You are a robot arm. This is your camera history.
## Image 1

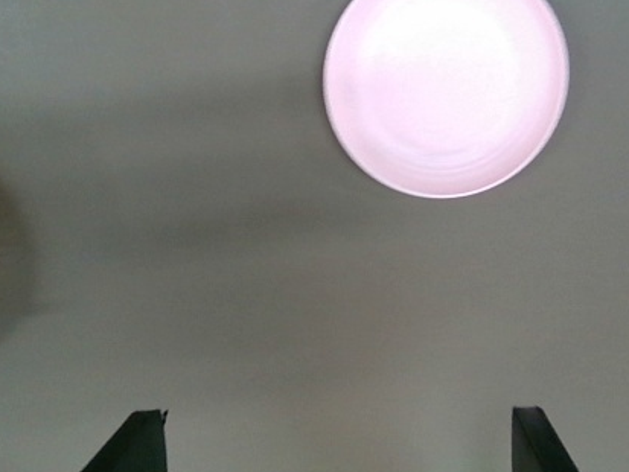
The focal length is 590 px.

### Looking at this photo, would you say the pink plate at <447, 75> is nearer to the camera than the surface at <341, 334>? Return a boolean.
true

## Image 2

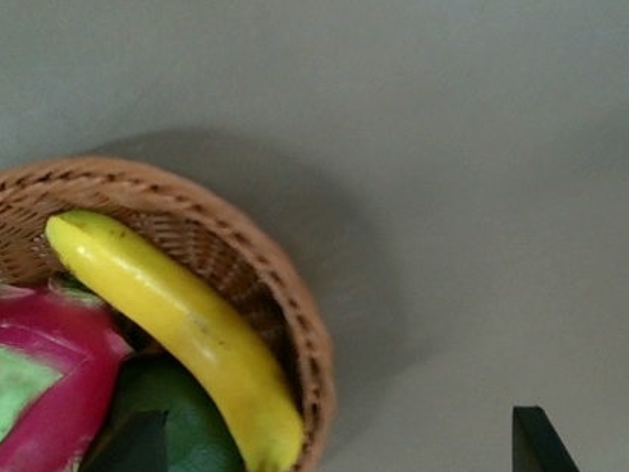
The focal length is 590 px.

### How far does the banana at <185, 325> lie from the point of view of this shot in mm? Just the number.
319

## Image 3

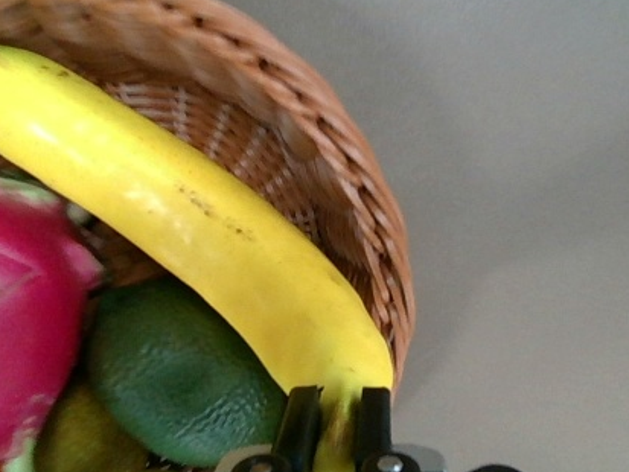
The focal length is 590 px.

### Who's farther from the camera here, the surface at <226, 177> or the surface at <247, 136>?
surface at <247, 136>

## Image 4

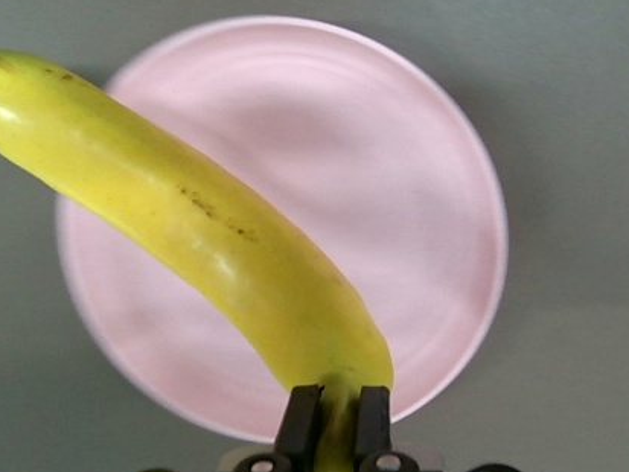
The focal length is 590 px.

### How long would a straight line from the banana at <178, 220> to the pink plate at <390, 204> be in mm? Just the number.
120

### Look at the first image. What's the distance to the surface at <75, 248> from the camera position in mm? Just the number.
578

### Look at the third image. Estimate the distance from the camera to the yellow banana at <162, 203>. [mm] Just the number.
180

